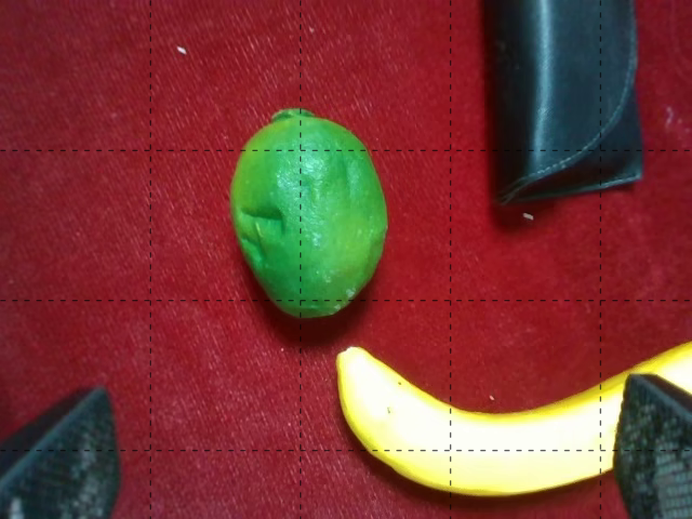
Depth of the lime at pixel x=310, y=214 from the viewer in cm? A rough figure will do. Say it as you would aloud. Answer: Twenty-four centimetres
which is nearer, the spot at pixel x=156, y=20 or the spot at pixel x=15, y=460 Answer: The spot at pixel x=15, y=460
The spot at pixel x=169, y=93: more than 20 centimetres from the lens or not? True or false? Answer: True
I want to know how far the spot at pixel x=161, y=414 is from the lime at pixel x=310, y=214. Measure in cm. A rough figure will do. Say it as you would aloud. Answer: Twelve centimetres
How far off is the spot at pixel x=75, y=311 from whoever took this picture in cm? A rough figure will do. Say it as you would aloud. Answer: Thirty centimetres
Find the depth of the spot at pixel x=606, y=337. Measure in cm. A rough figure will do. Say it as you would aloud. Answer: Thirty-one centimetres
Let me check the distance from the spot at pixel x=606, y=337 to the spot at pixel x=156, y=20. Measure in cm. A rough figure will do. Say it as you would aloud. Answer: Twenty-six centimetres
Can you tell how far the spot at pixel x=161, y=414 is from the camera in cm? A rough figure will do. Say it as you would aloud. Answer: Thirty centimetres
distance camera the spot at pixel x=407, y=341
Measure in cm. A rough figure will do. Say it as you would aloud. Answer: Thirty centimetres
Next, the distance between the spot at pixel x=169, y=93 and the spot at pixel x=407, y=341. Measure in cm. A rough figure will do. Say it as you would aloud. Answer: Sixteen centimetres
